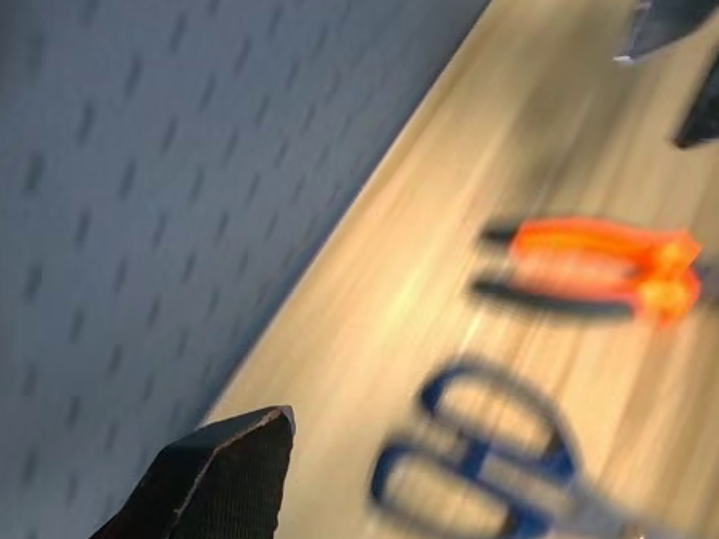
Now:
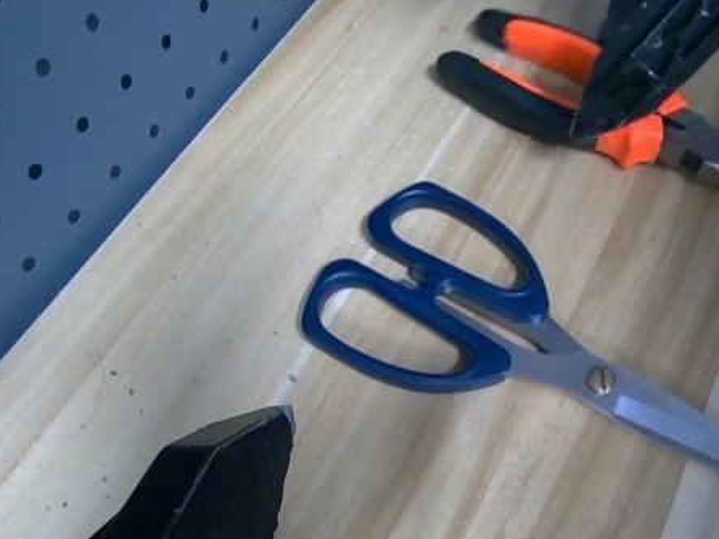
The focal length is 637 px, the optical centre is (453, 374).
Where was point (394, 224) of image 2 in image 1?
[442, 396]
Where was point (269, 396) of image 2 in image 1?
out of view
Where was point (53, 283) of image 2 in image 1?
hidden
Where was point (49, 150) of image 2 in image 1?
[150, 364]
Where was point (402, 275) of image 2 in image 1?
[450, 442]
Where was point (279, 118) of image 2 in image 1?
[333, 303]
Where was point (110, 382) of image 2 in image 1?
out of view
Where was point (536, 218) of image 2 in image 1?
[564, 378]
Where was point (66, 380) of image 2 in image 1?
out of view
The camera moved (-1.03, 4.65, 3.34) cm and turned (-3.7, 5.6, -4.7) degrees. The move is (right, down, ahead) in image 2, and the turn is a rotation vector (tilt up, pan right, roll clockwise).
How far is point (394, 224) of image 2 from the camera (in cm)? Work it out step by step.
In image 1: (442, 396)
Lens distortion: small
Corrected for the turn = (442, 396) rotated by (3.7, -5.6, 4.7) degrees = (379, 351)
Parallax in y = 351 − 224 = 127 px
Pixels from centre = 351 − 374 = -23 px
Depth = (focal length × move down − pixels from centre × move ahead) / parallax = (637 × 4.65 − (-23) × 3.34) / 127 = (2962.05 − (-76.82)) / 127 = 3038.87 / 127 = 23.9 cm
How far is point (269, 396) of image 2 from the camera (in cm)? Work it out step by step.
In image 1: out of view, so can't triangulate
Estimated depth ≈ 20.9 cm
